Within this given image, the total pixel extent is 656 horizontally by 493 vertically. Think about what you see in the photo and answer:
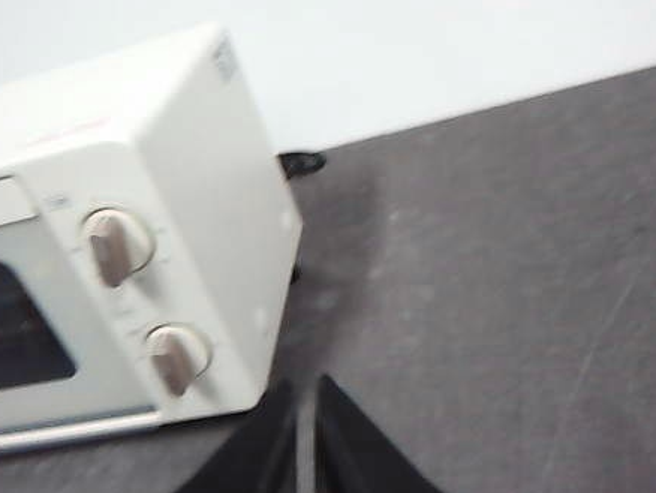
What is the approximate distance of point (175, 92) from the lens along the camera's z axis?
1.176 feet

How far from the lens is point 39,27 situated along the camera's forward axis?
698mm

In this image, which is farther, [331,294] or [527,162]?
[527,162]

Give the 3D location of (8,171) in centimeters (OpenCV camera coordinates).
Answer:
(-15.1, -3.5, 31.3)

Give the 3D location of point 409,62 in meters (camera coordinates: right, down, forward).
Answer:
(0.084, -0.190, 0.697)

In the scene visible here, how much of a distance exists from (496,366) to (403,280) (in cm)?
11.7

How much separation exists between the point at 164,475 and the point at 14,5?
531mm

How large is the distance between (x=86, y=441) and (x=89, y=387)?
0.07 metres

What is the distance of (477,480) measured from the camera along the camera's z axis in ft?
1.12

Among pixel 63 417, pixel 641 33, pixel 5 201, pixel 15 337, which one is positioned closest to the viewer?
pixel 5 201

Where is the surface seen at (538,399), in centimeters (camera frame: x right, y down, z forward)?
(11.3, 8.3, 37.2)

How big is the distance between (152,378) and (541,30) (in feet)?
1.69

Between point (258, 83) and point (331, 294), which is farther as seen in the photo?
point (258, 83)

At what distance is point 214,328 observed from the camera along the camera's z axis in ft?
1.17

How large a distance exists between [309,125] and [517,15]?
0.24 m

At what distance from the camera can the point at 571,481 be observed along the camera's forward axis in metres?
0.33

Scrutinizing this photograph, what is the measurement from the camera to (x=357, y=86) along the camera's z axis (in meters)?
0.71

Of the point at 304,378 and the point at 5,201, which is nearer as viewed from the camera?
the point at 5,201

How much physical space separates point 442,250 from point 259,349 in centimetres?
18.6

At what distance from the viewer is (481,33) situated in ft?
2.23

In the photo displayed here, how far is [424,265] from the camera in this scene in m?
0.51

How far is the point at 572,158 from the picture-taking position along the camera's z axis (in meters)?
0.58

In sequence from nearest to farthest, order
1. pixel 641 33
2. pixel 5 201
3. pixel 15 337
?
pixel 5 201 → pixel 15 337 → pixel 641 33
